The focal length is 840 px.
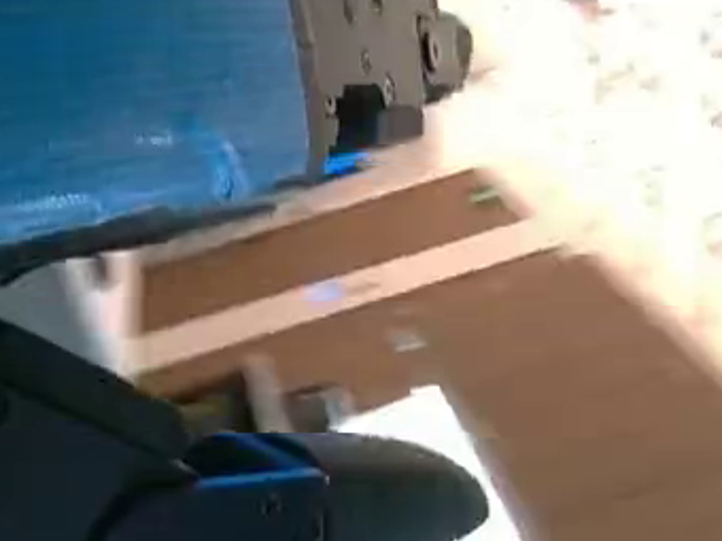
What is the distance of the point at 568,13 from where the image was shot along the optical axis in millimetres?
3779

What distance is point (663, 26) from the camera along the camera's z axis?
3145mm

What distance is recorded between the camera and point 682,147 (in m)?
3.13

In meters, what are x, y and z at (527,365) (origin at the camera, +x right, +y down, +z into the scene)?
(0.553, 0.321, 2.780)

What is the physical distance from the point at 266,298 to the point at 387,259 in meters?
0.54

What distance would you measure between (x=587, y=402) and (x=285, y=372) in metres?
1.08

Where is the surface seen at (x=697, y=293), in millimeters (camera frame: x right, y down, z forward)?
(1209, 88, 3039)

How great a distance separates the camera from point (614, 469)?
230.2cm

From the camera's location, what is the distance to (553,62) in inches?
156.21

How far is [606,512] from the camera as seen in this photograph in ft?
7.13

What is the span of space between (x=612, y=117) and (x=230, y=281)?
1763mm

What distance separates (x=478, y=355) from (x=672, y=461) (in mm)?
792

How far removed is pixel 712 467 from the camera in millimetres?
2242

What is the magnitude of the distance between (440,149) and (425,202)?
0.50m

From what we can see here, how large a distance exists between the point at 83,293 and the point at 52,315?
48 mm

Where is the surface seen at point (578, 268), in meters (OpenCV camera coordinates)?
(0.832, -0.002, 3.246)

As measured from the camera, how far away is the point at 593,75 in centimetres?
365.8

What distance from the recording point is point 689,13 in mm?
2995
